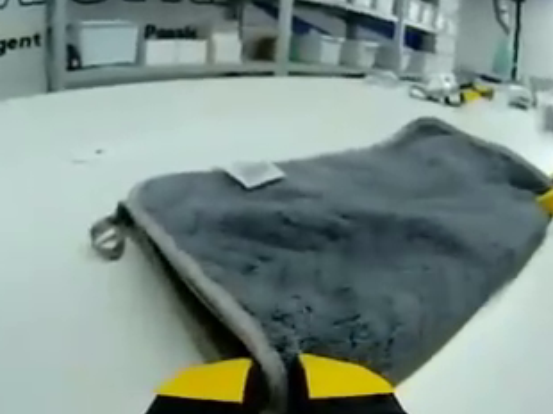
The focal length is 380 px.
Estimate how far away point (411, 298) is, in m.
0.150
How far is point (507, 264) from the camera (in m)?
0.191
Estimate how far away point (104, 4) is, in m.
2.202
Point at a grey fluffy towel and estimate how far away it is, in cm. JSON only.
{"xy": [357, 259], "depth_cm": 16.9}
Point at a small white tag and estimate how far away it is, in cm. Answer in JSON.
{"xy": [250, 173], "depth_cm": 23.7}
